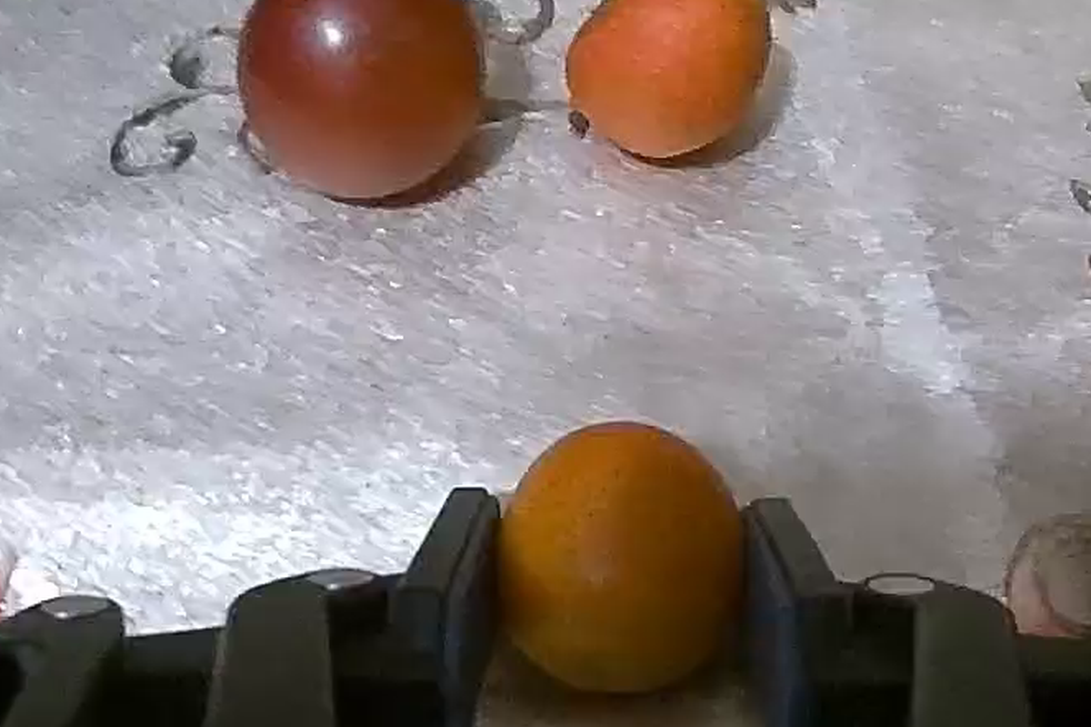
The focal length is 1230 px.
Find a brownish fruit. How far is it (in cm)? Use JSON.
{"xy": [364, 43], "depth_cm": 18.1}
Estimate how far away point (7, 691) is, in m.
0.08
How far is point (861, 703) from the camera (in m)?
0.10
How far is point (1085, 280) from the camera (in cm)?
19.2
